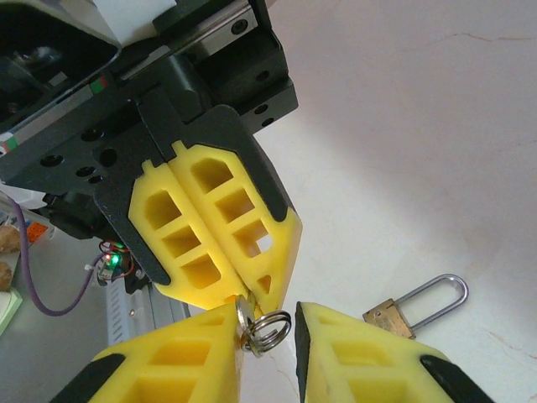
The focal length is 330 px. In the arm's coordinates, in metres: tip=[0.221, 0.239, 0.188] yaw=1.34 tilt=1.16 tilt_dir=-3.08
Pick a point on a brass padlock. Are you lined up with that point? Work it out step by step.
Brass padlock: at (388, 316)
Where the gripper would land, going straight down: (419, 382)
Gap right in the picture ≈ -0.010 m
Gap up in the picture ≈ 0.042 m
Picture right, in the arm's axes = (cos(yaw), sin(yaw)) = (cos(1.34), sin(1.34)) = (0.229, 0.973)
Picture up, in the arm's axes = (-sin(yaw), cos(yaw)) = (-0.973, 0.229)
Move = gap right × picture right + gap up × picture up = -0.010 × (0.229, 0.973) + 0.042 × (-0.973, 0.229) = (-0.043, 0.000) m
Target = tip + move = (0.221, 0.239) + (-0.043, 0.000) = (0.178, 0.239) m
Distance to move = √((-0.043)² + 0.000²) = 0.043 m
Lined up (within 0.02 m)? 0.043 ≥ 0.02, so no
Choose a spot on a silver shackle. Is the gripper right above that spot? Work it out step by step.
Silver shackle: at (436, 291)
Where the gripper would land, going straight down: (419, 382)
Gap right in the picture ≈ 0.025 m
Gap up in the picture ≈ 0.055 m
Picture right, in the arm's axes = (cos(yaw), sin(yaw)) = (cos(1.34), sin(1.34)) = (0.229, 0.973)
Picture up, in the arm's axes = (-sin(yaw), cos(yaw)) = (-0.973, 0.229)
Move = gap right × picture right + gap up × picture up = 0.025 × (0.229, 0.973) + 0.055 × (-0.973, 0.229) = (-0.048, 0.037) m
Target = tip + move = (0.221, 0.239) + (-0.048, 0.037) = (0.173, 0.276) m
Distance to move = √((-0.048)² + 0.037²) = 0.061 m
Lined up (within 0.02 m)? 0.061 ≥ 0.02, so no
